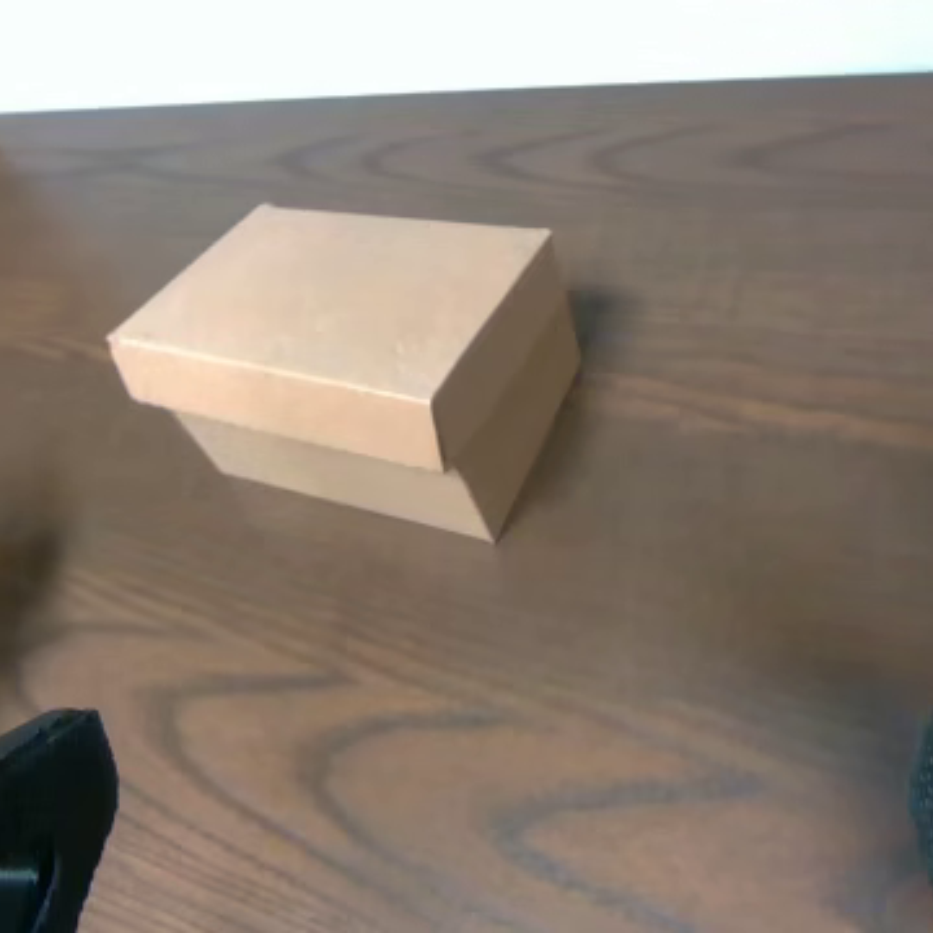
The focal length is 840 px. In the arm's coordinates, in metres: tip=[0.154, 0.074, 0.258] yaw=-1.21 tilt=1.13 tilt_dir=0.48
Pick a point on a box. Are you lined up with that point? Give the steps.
Box: at (353, 345)
Going straight down, the gripper lands: below the image
Error right in the image ≈ -0.111 m
Error up in the image ≈ 0.253 m
Image right, in the arm's axes = (cos(yaw), sin(yaw)) = (cos(-1.21), sin(-1.21)) = (0.353, -0.936)
Image up, in the arm's axes = (-sin(yaw), cos(yaw)) = (0.936, 0.353)
Move = error right × image right + error up × image up = -0.111 × (0.353, -0.936) + 0.253 × (0.936, 0.353) = (0.198, 0.193) m
Goal = tip + move = (0.154, 0.074) + (0.198, 0.193) = (0.352, 0.267) m
Length of the move = √(0.198² + 0.193²) = 0.277 m
Lined up (within 0.02 m)? 0.277 ≥ 0.02, so no
